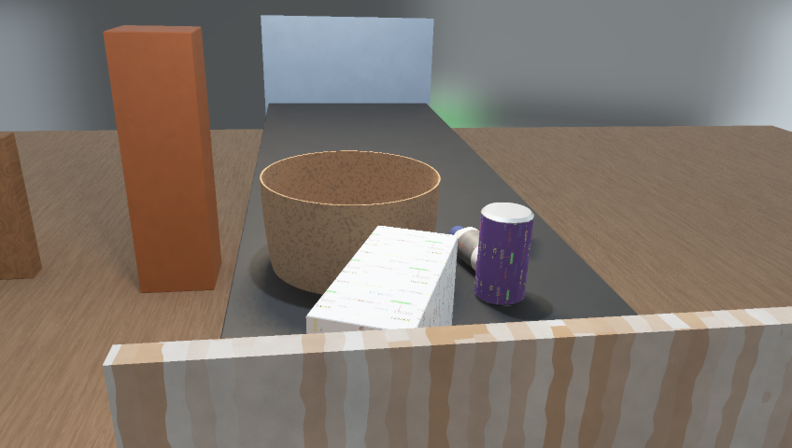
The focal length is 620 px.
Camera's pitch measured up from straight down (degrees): 68°
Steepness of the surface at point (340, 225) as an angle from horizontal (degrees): 88°
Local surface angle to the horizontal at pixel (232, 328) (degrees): 0°
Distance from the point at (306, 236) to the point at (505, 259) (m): 0.251m
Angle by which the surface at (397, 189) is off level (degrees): 86°
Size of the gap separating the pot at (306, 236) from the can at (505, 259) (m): 0.071m
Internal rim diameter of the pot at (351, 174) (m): 0.247m
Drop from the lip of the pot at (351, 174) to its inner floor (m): 0.127m
